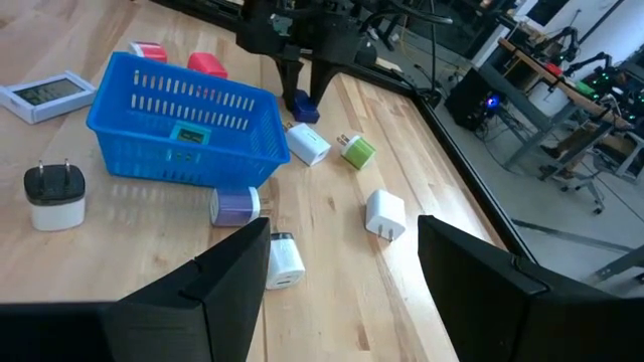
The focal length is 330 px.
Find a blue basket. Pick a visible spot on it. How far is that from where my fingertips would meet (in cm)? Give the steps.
Where the fingertips would meet: pixel (352, 233), depth ~ 10.9 cm
Blue basket: pixel (181, 120), depth ~ 34.5 cm
Forward = object depth - fingertip depth = 34.5 - 10.9 = 23.6 cm
Right of the fingertips ~ -15.8 cm
Down from the fingertips ~ -7.9 cm
Straight-line distance = sqrt(forward**2 + right**2 + down**2) = sqrt(23.6**2 + (-15.8)**2 + (-7.9)**2) = 29.5 cm
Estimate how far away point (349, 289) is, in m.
0.298
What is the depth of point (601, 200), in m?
3.501
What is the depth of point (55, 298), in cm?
19.9
